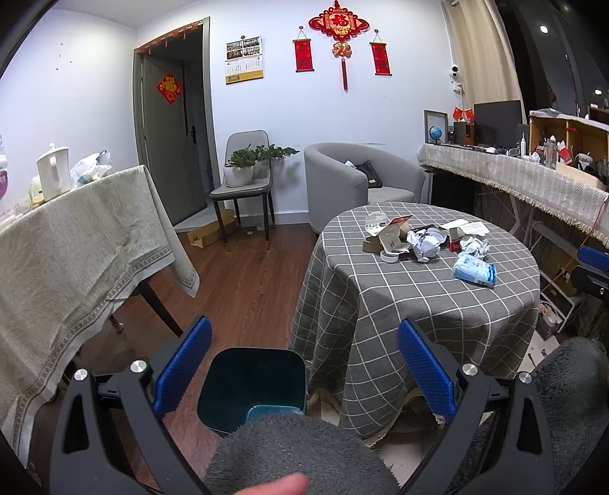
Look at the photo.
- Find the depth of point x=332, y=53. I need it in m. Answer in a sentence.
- Relative to the camera, point x=332, y=53 sits at a depth of 1.348 meters.
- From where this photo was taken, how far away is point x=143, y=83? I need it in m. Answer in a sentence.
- Point x=143, y=83 has a depth from the camera of 1.483 meters.
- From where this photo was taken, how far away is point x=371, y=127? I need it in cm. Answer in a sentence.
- The range from the camera to point x=371, y=127 is 163.2 centimeters.
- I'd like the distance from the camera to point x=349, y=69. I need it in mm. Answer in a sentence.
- Relative to the camera, point x=349, y=69 sits at a depth of 1408 millimeters.
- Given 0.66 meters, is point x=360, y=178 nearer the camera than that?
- Nope.
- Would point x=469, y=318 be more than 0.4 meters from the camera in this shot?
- Nope.
